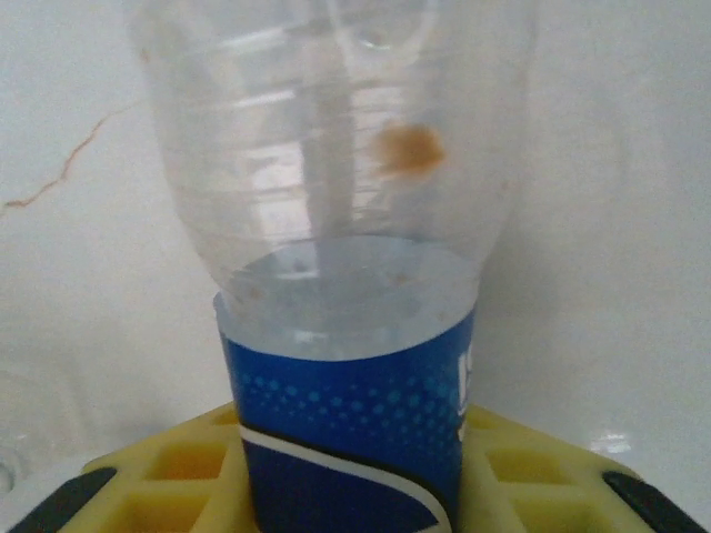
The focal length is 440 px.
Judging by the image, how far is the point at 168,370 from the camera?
0.462 ft

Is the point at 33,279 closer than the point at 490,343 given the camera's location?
No

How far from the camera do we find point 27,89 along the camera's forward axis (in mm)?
125

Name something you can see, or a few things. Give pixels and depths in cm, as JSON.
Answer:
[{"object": "blue-label bottle", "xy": [350, 378], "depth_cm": 5.2}]

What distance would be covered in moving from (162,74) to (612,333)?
0.131 metres

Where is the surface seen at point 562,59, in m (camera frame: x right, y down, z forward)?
(0.045, -0.045, 0.094)

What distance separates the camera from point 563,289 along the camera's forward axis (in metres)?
0.106

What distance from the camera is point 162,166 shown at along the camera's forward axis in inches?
4.82

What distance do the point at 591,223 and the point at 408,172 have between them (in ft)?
0.147

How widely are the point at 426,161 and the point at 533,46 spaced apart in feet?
0.113

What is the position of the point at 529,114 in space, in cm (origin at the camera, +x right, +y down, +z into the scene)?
(4.0, -3.4, 9.8)

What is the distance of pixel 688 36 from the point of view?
0.088 m

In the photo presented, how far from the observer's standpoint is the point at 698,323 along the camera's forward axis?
101 mm

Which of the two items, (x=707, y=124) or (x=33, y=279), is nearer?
(x=707, y=124)

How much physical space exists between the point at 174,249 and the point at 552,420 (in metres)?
0.116

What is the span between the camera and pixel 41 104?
126 millimetres

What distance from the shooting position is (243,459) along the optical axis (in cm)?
6.8

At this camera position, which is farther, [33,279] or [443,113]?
[33,279]
